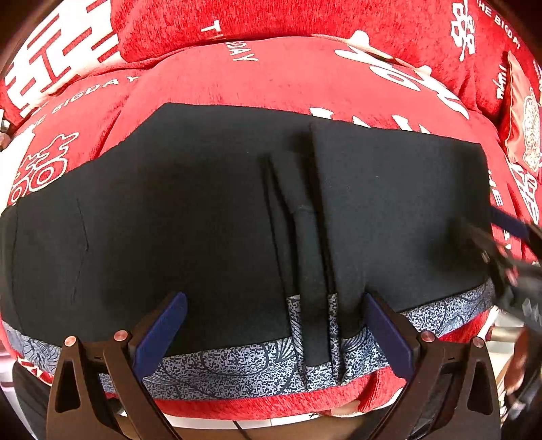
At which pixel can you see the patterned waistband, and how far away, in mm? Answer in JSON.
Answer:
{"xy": [237, 365], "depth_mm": 99}

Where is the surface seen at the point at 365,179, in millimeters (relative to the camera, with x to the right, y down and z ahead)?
(50, -28, 103)

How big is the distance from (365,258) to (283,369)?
77 mm

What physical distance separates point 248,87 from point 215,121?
0.317 ft

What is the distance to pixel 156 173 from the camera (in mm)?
118

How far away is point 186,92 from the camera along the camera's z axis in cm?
18.0

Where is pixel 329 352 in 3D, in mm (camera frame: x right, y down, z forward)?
(31, 67, 99)

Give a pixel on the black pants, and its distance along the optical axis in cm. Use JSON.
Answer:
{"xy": [203, 216], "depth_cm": 11.4}

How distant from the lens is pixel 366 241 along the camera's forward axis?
99 mm

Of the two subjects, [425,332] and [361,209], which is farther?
[361,209]

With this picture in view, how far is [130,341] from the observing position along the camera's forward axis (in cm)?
6.0

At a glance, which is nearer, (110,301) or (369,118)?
(110,301)

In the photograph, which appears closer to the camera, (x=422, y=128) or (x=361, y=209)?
(x=361, y=209)

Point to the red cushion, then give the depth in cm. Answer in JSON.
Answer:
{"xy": [271, 74], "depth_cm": 19.8}

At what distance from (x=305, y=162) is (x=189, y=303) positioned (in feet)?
0.339

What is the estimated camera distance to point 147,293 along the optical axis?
0.340ft

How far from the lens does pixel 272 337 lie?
102mm

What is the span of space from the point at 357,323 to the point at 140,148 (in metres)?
0.179

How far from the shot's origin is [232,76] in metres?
0.192

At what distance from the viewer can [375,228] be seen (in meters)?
0.100
